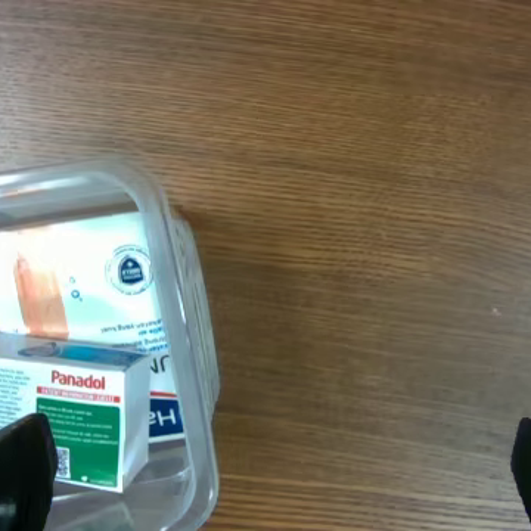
I'd like the distance from the camera to the container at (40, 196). Report lengths in centimetres. Roughly is fine.
approx. 21 centimetres

The container — how much sideways and how much up or down to line up (centimetres)? Roughly is fine.
11 centimetres left / 1 centimetre up

